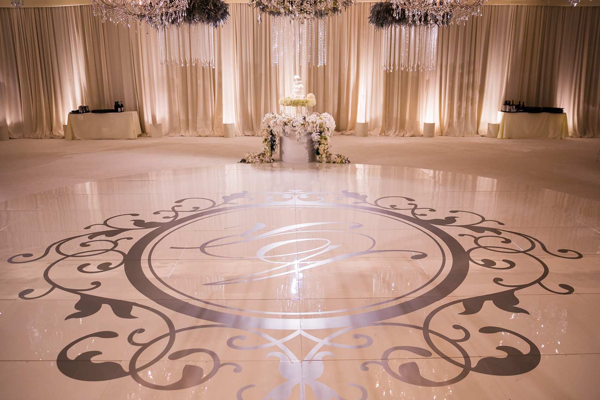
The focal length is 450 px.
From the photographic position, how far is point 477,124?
37.4 feet

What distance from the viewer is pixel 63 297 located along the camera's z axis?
9.40 ft

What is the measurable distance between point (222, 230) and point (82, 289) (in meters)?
1.39

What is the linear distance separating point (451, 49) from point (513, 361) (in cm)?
1020

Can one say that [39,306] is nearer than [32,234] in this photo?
Yes

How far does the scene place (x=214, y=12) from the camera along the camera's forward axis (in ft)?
26.5

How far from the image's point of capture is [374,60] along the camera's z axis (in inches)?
435

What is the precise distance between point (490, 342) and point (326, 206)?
2.65 meters

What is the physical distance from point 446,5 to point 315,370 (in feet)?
21.3

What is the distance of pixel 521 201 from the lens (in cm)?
512

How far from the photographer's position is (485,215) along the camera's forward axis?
4.57 m

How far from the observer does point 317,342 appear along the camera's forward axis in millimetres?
2395

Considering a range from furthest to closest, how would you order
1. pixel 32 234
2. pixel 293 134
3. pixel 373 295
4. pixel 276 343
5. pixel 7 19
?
pixel 7 19 → pixel 293 134 → pixel 32 234 → pixel 373 295 → pixel 276 343

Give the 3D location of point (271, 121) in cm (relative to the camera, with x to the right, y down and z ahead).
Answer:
(-47, -126, 722)

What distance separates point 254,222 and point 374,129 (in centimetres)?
774

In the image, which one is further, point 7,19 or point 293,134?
point 7,19

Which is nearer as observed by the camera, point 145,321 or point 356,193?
point 145,321

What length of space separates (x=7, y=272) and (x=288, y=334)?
7.27ft

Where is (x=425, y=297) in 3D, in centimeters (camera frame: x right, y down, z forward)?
(80, 62, 288)

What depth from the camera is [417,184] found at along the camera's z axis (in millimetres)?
5872

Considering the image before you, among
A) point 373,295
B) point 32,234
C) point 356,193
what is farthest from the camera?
point 356,193

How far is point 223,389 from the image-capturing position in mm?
2043

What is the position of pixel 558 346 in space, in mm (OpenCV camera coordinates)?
(1363, 769, 2368)
